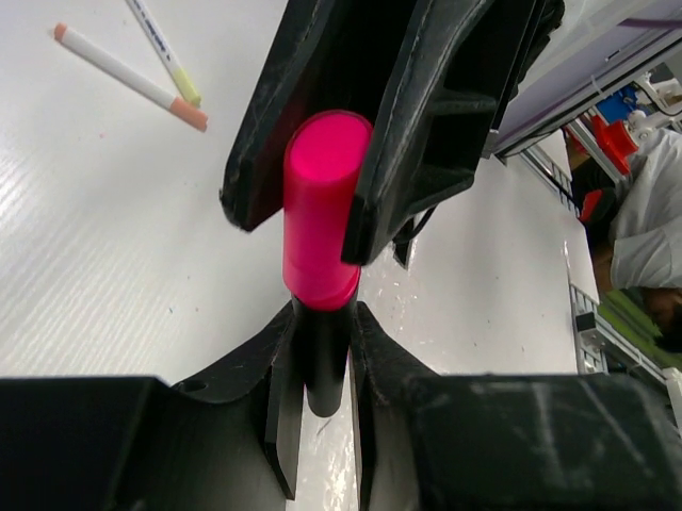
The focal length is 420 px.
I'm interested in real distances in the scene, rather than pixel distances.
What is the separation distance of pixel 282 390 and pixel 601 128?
4.963 ft

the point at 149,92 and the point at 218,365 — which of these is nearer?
the point at 218,365

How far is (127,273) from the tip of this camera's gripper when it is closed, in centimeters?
19.5

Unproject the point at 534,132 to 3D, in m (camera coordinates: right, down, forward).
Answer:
(0.335, -0.227, 0.729)

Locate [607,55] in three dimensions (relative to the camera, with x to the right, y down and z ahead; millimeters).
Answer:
(403, -314, 630)

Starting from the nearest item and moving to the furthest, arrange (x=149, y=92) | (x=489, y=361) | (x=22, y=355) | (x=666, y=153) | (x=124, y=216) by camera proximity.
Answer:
(x=22, y=355)
(x=124, y=216)
(x=149, y=92)
(x=489, y=361)
(x=666, y=153)

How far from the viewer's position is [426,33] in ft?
0.268

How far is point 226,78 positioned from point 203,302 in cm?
23.6

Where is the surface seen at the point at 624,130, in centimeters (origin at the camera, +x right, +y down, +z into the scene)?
(85.0, -39.7, 124.7)

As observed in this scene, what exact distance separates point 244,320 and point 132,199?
0.122 meters

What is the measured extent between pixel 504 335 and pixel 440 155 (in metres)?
0.490

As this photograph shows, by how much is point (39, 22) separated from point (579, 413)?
0.419m

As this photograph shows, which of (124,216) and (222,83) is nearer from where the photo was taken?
(124,216)

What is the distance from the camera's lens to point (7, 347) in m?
0.228

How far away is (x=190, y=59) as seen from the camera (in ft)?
1.281

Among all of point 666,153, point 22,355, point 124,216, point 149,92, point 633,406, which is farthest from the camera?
point 666,153

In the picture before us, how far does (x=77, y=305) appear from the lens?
256 millimetres

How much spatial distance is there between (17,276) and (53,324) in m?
0.035

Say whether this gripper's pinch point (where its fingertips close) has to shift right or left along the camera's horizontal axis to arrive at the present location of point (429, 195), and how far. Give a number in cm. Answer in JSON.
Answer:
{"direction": "right", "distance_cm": 2.9}

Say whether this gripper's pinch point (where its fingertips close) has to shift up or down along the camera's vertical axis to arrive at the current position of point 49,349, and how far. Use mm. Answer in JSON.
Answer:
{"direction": "down", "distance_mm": 35}

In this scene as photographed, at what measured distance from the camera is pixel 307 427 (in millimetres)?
99

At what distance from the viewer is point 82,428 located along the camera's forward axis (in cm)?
3.3

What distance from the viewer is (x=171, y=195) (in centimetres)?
32.6

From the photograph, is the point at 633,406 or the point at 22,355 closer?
the point at 633,406

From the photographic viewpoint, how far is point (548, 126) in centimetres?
71.5

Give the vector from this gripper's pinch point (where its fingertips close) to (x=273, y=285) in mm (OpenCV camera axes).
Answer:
(-54, 4, 205)

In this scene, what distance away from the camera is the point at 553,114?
0.695m
